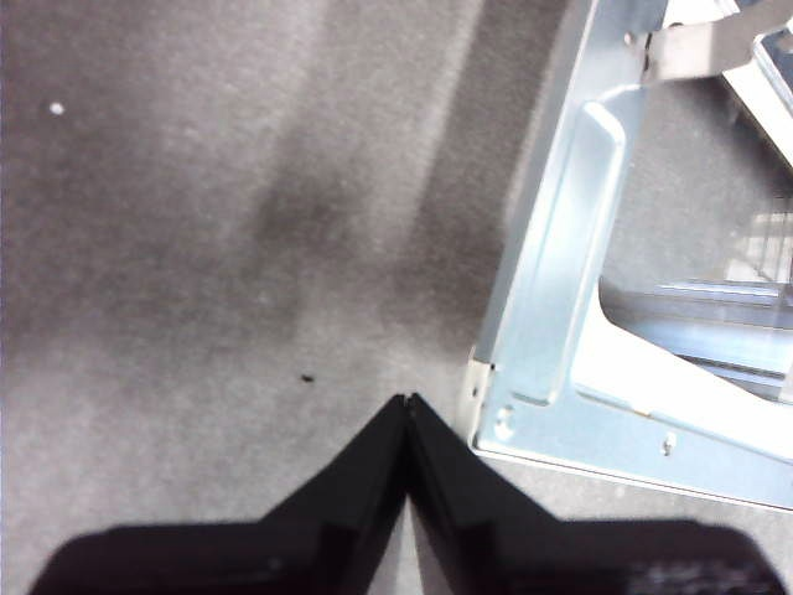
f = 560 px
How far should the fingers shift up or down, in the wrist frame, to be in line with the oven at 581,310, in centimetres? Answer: up 1.9 centimeters
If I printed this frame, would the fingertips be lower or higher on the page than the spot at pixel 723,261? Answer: lower
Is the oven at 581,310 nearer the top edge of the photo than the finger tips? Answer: yes
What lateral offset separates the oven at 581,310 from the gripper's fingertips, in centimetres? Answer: right 4.3 centimeters
